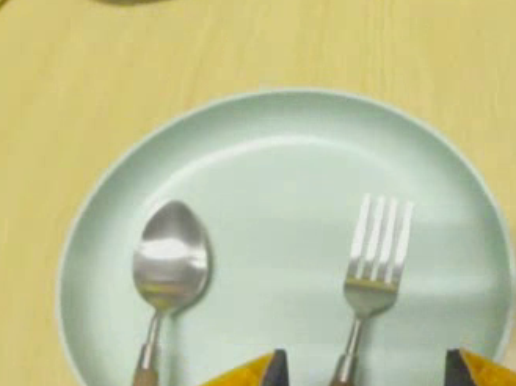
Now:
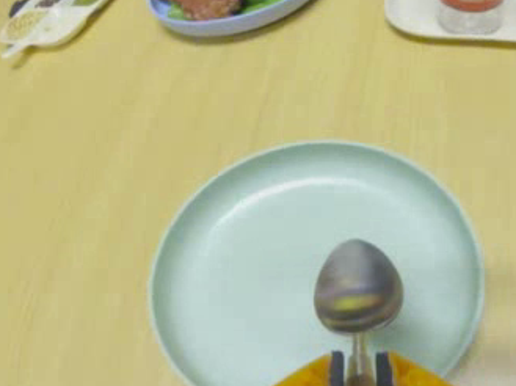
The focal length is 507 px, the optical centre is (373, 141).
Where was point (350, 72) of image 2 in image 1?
[305, 20]
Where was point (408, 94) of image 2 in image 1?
[377, 40]
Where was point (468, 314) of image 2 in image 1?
[496, 300]
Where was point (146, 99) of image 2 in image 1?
[66, 66]
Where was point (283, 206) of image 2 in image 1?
[230, 175]
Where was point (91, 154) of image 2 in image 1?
[2, 133]
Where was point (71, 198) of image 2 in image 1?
out of view
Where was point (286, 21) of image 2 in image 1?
out of view
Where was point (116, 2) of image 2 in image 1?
out of view
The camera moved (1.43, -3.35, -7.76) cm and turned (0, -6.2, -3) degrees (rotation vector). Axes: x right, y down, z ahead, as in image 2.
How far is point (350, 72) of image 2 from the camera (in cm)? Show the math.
Same point in image 1: (305, 20)
Lens distortion: too large to triangulate
Depth ≈ 43.5 cm
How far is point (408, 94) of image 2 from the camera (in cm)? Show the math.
Same point in image 1: (377, 40)
Lens distortion: too large to triangulate
Depth ≈ 40.9 cm
